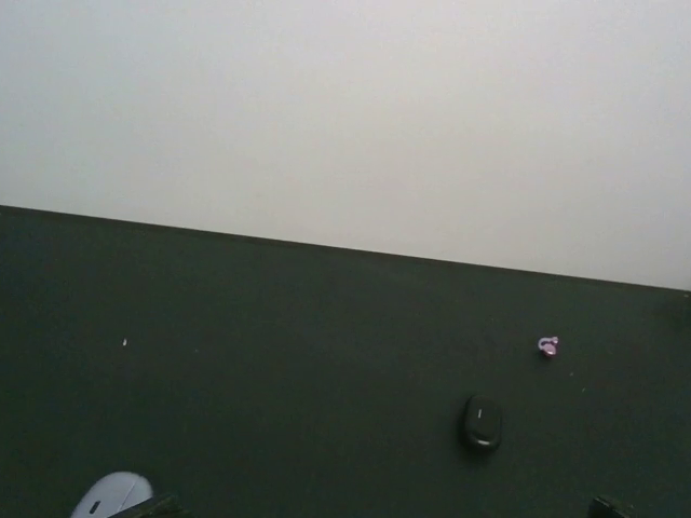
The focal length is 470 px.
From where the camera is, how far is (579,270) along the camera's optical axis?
0.756 m

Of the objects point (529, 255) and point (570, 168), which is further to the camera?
point (529, 255)

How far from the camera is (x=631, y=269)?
767 millimetres

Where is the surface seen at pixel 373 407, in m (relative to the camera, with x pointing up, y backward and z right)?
(-0.148, -0.466, 0.029)

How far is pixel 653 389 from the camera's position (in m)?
0.573

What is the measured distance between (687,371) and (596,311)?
5.62 inches

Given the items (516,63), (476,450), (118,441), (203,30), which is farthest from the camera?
(516,63)

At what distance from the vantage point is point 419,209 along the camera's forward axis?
65.6cm

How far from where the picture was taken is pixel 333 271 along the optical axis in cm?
62.5

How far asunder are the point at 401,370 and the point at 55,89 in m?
0.478

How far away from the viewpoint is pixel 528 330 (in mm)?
615

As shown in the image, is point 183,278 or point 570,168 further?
point 570,168

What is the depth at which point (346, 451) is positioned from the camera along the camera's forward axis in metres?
0.424

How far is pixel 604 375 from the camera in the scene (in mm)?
576

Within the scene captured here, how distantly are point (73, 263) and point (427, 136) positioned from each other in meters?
0.437

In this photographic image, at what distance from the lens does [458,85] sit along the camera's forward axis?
0.554m

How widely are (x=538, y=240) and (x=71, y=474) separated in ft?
2.101

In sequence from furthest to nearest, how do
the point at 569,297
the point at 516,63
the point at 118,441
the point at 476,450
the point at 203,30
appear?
the point at 569,297 → the point at 516,63 → the point at 203,30 → the point at 476,450 → the point at 118,441

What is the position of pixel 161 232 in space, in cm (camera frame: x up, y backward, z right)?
(3.4, -61.8, -23.2)

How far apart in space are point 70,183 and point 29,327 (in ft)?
0.663

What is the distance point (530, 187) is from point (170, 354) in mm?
508

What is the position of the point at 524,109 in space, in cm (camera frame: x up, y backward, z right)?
(19.0, -57.8, 22.7)
